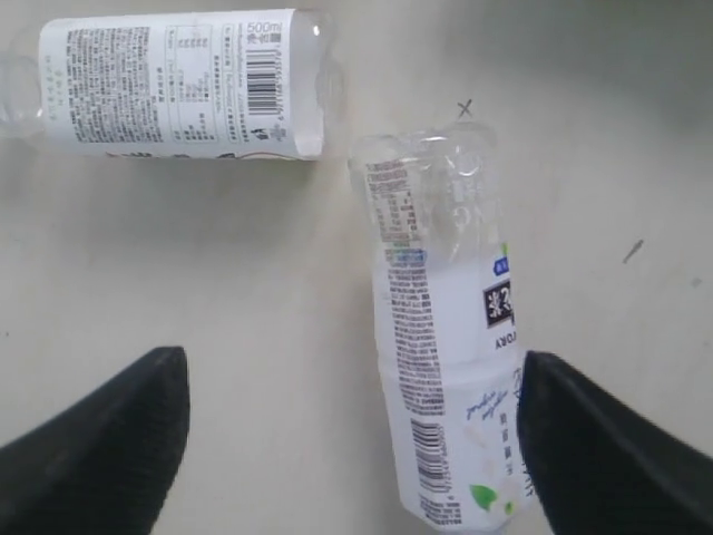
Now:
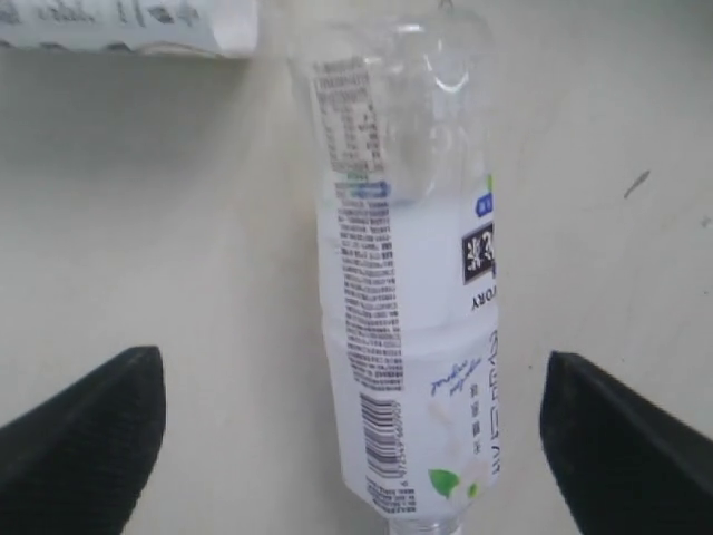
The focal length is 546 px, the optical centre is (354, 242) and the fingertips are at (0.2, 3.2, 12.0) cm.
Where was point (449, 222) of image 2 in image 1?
[472, 278]
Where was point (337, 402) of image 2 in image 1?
[392, 430]
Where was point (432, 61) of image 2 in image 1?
[453, 160]
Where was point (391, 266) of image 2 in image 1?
[429, 313]
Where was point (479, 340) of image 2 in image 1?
[504, 375]
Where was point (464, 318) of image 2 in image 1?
[489, 355]
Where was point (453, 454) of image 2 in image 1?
[490, 472]
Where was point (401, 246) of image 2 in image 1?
[436, 296]
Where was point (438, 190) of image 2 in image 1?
[462, 253]
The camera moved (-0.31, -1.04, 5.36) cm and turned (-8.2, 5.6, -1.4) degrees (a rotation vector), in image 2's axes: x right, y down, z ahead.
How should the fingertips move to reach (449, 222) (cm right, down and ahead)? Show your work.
In image 1: (472, 278)
Lens distortion: small
Corrected for the turn = (472, 278) rotated by (8.2, -5.6, 1.4) degrees = (417, 202)
Disparity in x = 417 - 449 = -32 px
Pixels from centre = 417 - 354 = 63 px
Depth = (focal length * move right - pixels from centre * move ahead) / disparity = (546 * (-0.31) - 63 * 5.36) / (-32) = (-169.26 - 337.68) / (-32) = -506.94 / (-32) = 15.8 cm
Right of the camera = (x - centre x) * depth / focal length = (449 - 354) * 15.8 / 546 = 2.7 cm
Down from the camera = (y - centre y) * depth / focal length = (222 - 242) * 15.8 / 546 = -0.6 cm
From the fingertips = (right, down, depth) - fingertips = (2.7, -0.6, 15.8) - (0.2, 3.2, 12.0) = (2.5, -3.8, 3.8) cm
If I closed now, would that point be between the fingertips? no
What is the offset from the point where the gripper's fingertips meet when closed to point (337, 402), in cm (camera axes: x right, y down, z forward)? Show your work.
In image 1: (392, 430)
Lens distortion: small
Corrected for the turn = (392, 430) rotated by (8.2, -5.6, 1.4) degrees = (335, 346)
Disparity in y = 346 - 402 = -56 px
Pixels from centre = 346 - 242 = 104 px
Depth = (focal length * move down - pixels from centre * move ahead) / disparity = (546 * (-1.04) - 104 * 5.36) / (-56) = (-567.84 - 557.44) / (-56) = -1125.28 / (-56) = 20.1 cm
Right of the camera = (x - centre x) * depth / focal length = (337 - 354) * 20.1 / 546 = -0.6 cm
Down from the camera = (y - centre y) * depth / focal length = (402 - 242) * 20.1 / 546 = 5.9 cm
From the fingertips = (right, down, depth) - fingertips = (-0.6, 5.9, 20.1) - (0.2, 3.2, 12.0) = (-0.8, 2.7, 8.1) cm
If I closed now, would that point be between the fingertips? no
